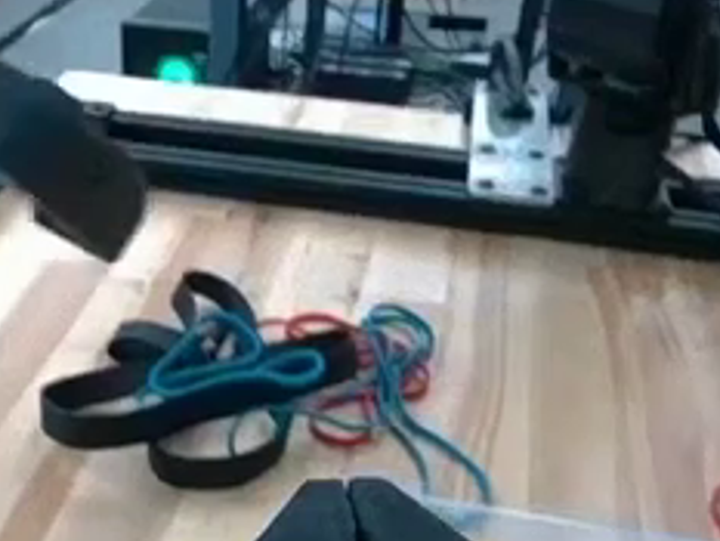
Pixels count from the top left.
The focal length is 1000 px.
Q1. What distance is point (x=659, y=400) from the camera at, in cm? Number only.
A1. 47.1

Q2. what is distance of point (x=560, y=347) to the camera
Measure in cm. Number only.
A2. 50.4

Q3. How far is point (x=412, y=168) located from point (x=412, y=47), in cm? Number only.
A3. 217.1

